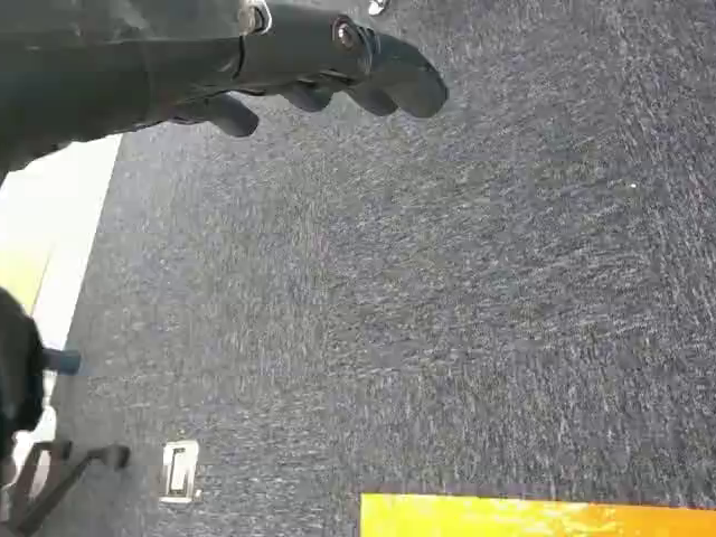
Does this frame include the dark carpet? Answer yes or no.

Yes.

